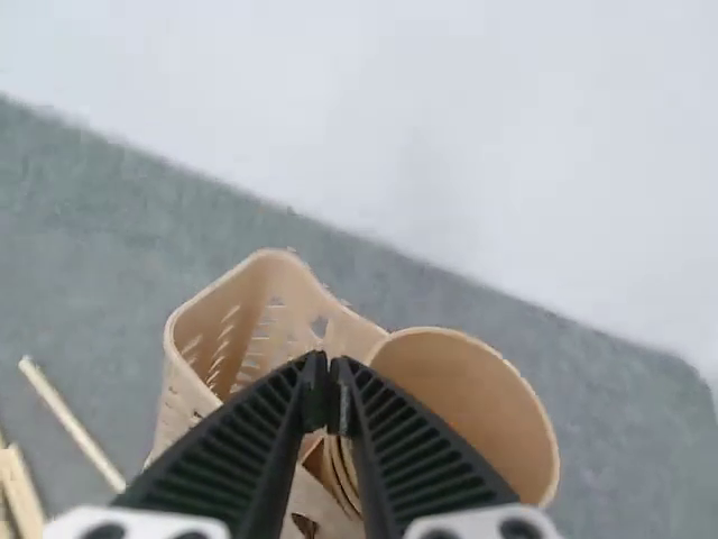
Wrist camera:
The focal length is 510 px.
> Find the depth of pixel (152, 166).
Pixel (152, 166) sits about 460 millimeters away.
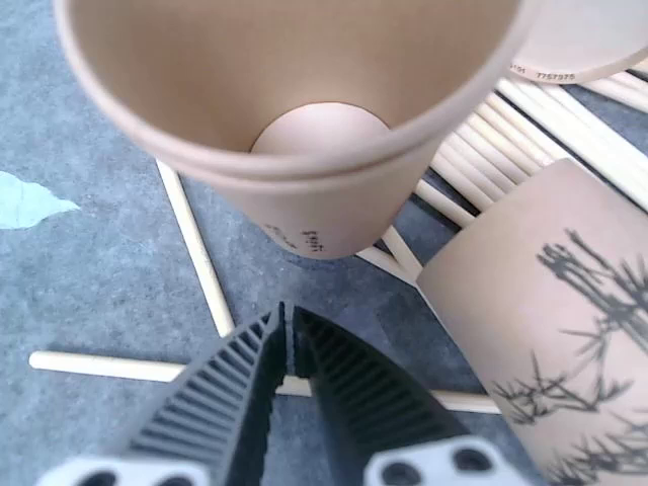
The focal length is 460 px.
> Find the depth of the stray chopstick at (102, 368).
The stray chopstick at (102, 368) sits about 162 millimeters away.
